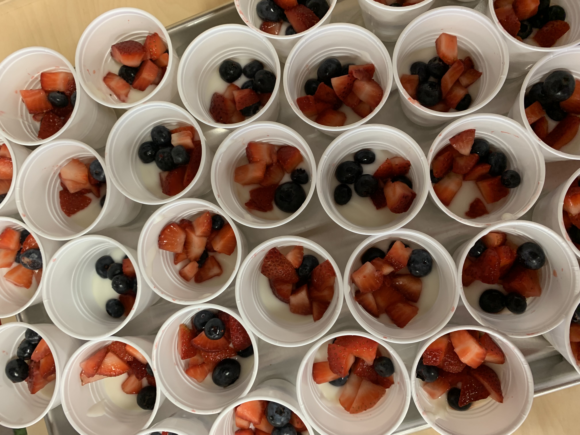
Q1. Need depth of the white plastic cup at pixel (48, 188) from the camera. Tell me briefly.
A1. Maybe 13.1 inches.

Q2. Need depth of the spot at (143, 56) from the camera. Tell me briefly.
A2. Maybe 13.0 inches.

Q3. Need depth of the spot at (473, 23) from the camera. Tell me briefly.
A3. Maybe 11.6 inches.

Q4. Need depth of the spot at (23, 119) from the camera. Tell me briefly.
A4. Maybe 13.5 inches.

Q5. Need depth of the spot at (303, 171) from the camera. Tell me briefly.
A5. Maybe 12.2 inches.

